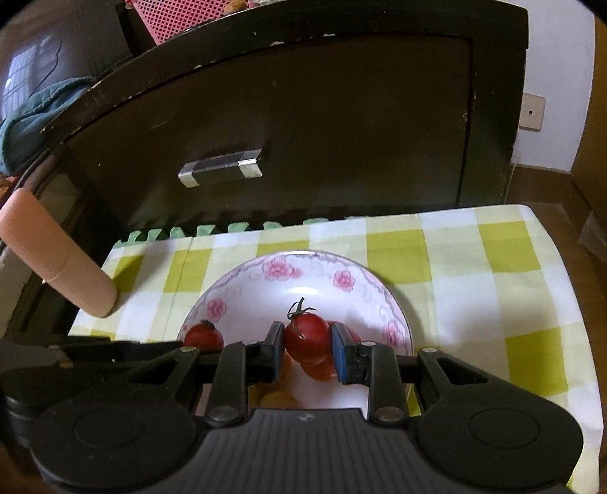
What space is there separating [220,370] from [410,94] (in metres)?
0.214

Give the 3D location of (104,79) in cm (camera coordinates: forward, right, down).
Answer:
(17.8, -19.7, -18.0)

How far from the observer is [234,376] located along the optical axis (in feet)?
0.240

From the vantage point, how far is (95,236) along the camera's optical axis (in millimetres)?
363

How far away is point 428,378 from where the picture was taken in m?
0.073

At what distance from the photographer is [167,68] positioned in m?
0.176

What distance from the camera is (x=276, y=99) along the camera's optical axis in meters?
0.199

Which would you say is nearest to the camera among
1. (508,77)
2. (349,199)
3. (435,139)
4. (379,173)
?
(508,77)

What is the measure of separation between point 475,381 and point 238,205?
0.927 feet

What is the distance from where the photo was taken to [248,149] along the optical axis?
0.242m

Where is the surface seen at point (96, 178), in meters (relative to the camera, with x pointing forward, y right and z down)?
(0.292, -0.284, -0.116)

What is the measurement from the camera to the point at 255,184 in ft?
0.900

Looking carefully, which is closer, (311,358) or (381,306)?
(311,358)

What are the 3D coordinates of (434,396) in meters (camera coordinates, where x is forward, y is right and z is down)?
(0.066, 0.035, 0.036)

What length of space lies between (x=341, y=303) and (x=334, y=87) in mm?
170

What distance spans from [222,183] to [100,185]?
0.200 m

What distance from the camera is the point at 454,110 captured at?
6.91 inches

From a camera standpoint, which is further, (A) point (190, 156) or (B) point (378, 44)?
(A) point (190, 156)

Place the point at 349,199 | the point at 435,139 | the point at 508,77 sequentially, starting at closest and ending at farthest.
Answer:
1. the point at 508,77
2. the point at 435,139
3. the point at 349,199

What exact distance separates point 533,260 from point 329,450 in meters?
0.258

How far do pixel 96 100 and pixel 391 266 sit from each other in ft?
1.131

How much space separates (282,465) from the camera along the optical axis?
4.2cm

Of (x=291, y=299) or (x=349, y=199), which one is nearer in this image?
(x=291, y=299)
